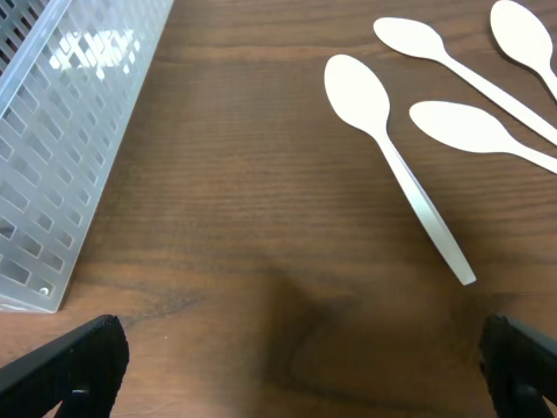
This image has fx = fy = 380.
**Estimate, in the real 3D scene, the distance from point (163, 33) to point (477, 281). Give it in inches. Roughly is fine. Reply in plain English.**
Somewhere around 12 inches.

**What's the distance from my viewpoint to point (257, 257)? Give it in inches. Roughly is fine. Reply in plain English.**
Roughly 8 inches.

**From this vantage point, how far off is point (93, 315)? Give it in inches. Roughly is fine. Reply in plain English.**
8 inches, roughly.

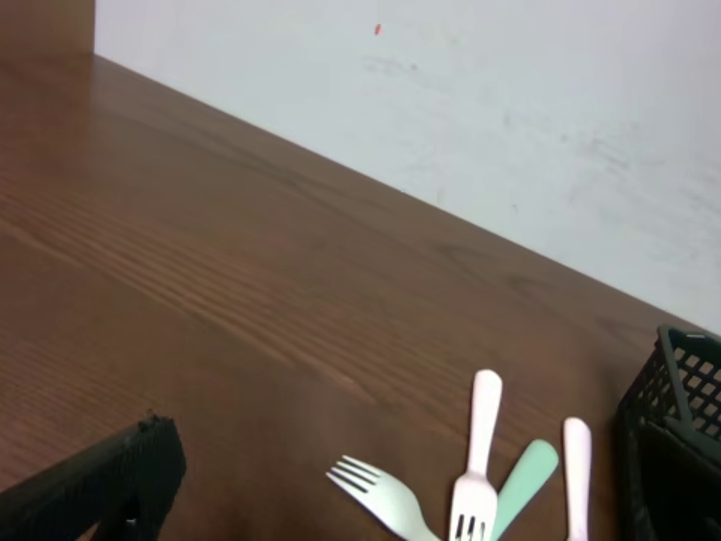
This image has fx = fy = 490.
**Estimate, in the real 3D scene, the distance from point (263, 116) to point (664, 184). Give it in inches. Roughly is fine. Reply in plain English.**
Somewhere around 19 inches.

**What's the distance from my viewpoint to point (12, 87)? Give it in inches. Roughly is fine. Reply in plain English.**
Roughly 21 inches.

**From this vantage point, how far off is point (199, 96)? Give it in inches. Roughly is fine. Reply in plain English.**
26 inches, roughly.

